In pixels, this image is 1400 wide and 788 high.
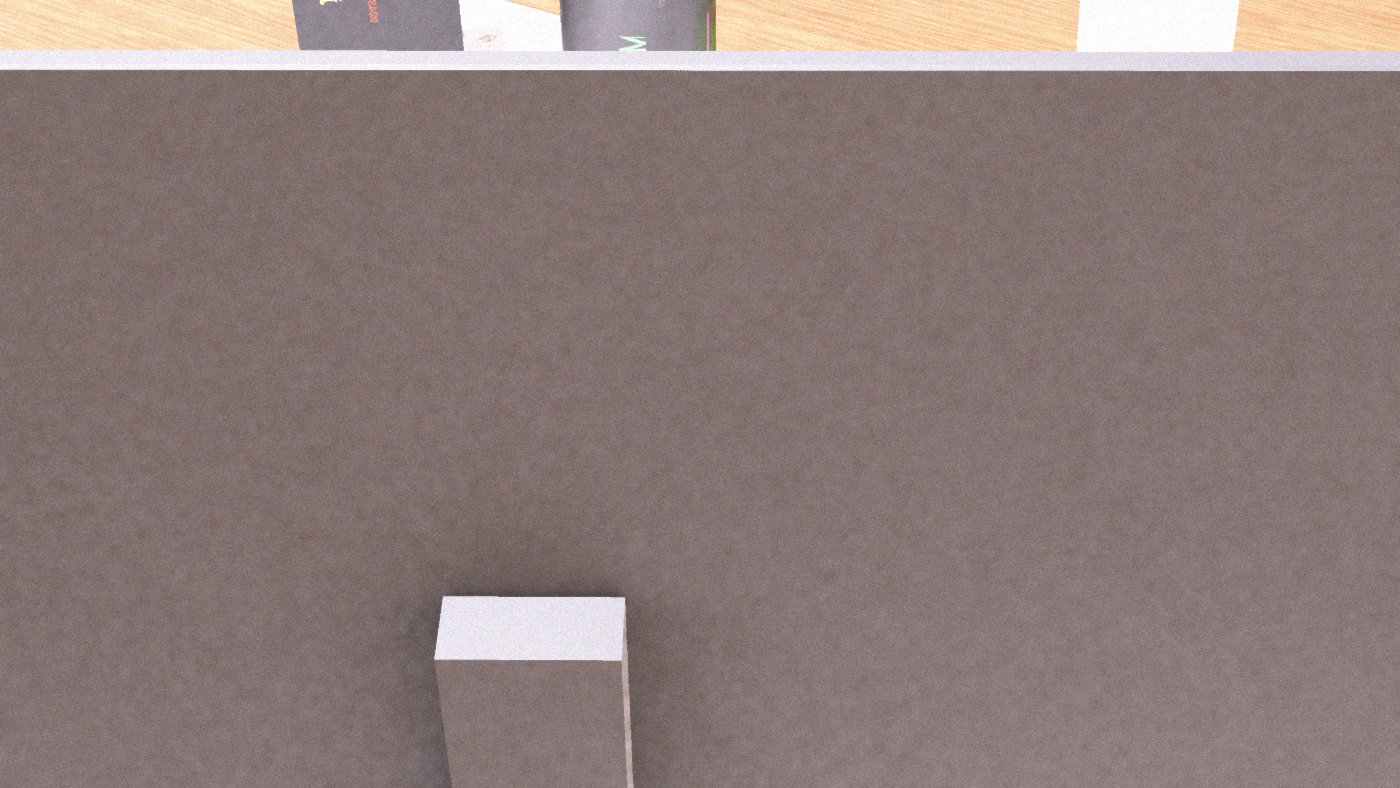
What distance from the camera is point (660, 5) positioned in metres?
1.132

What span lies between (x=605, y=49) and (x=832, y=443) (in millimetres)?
602

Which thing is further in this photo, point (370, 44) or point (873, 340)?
point (370, 44)

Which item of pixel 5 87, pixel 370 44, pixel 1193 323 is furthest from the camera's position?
pixel 370 44

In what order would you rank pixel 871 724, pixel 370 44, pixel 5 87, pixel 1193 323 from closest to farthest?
1. pixel 5 87
2. pixel 1193 323
3. pixel 871 724
4. pixel 370 44

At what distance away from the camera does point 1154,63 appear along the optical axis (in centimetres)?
50.9

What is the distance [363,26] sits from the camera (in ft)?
4.038

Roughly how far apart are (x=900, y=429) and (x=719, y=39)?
7.607 ft

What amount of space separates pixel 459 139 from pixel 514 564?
154 millimetres

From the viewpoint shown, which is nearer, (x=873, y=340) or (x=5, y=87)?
(x=5, y=87)

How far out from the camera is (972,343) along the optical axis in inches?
22.32

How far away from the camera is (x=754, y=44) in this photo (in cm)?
284.4

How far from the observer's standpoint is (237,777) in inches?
27.44

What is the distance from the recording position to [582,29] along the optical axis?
1.153 m

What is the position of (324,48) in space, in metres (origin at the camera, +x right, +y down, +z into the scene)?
(-0.221, -0.204, 1.237)

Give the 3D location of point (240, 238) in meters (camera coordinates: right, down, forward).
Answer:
(-0.120, -0.040, 0.546)

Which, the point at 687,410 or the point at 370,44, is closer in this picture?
the point at 687,410

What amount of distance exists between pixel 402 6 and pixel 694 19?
188 mm

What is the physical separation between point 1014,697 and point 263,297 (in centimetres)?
27.0

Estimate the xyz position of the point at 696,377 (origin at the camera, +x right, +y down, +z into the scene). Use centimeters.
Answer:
(-0.1, -0.5, 57.6)

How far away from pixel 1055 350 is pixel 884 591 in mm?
105

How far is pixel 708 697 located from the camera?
667mm

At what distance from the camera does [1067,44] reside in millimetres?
2839
